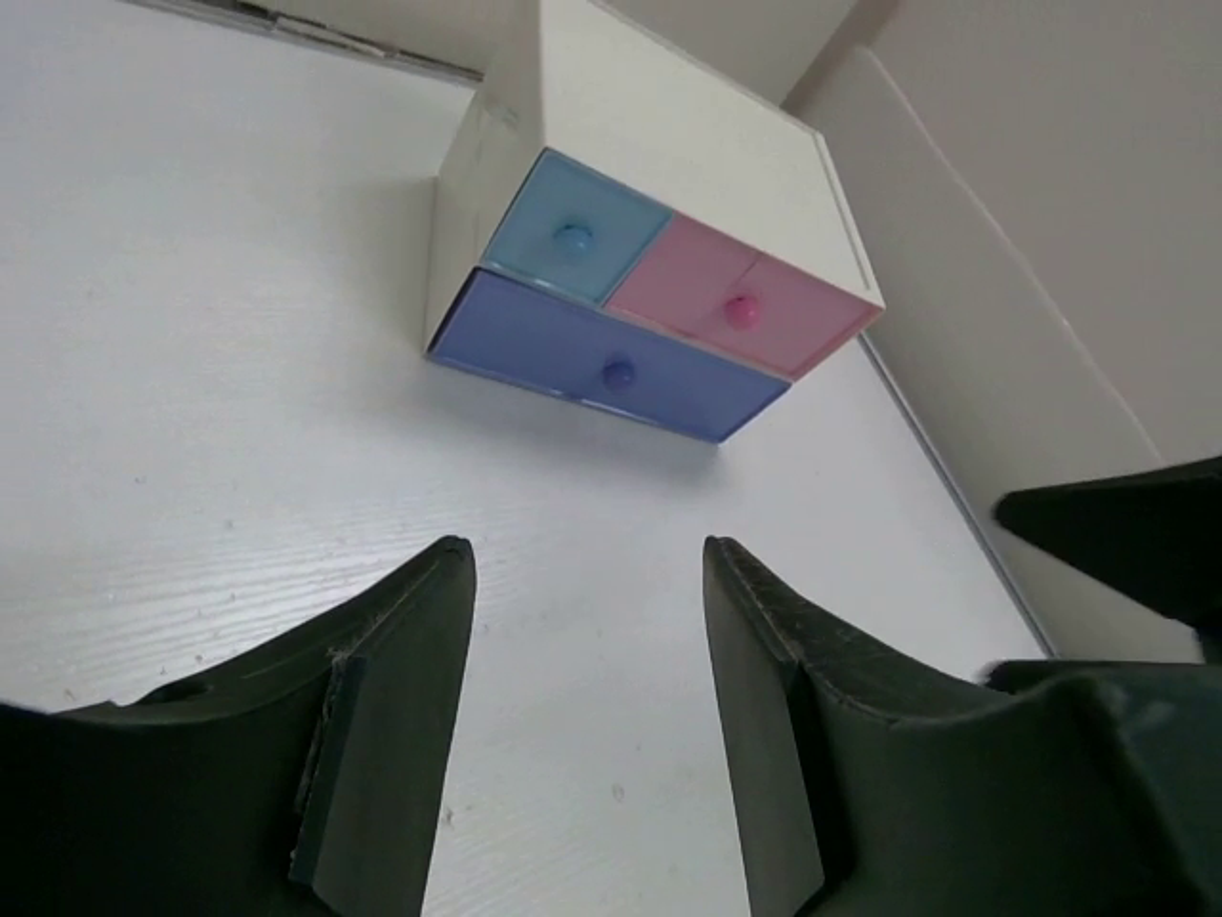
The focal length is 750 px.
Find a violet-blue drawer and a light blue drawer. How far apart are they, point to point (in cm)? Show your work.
Violet-blue drawer: at (510, 333), depth ≈ 43.3 cm
Light blue drawer: at (575, 230), depth ≈ 37.2 cm
Offset across the image ≈ 5.7 cm
Depth offset = 43.3 − 37.2 = 6.1 cm
Total distance = √(offset across the image² + depth offset²) = √(5.7² + 6.1²) = 8.3 cm
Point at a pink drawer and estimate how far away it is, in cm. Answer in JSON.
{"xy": [711, 291], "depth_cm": 41.9}
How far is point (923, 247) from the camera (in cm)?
78.1
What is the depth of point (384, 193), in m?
0.499
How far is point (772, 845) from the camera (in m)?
0.087
